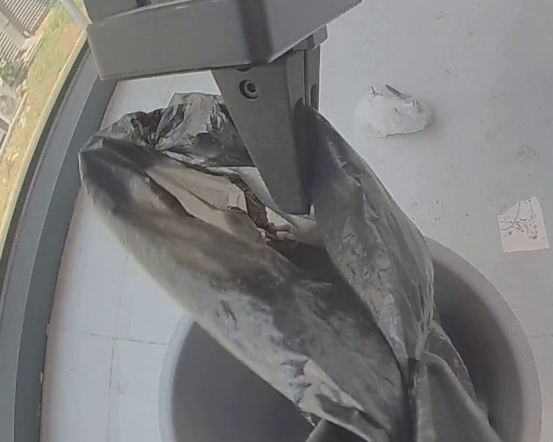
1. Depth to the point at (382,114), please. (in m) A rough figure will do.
0.45 metres
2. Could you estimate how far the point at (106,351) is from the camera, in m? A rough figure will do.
0.53 metres
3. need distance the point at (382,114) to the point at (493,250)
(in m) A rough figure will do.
0.23 metres
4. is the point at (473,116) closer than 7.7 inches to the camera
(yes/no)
No
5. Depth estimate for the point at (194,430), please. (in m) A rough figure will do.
0.23 metres
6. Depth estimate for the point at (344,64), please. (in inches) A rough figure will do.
22 inches
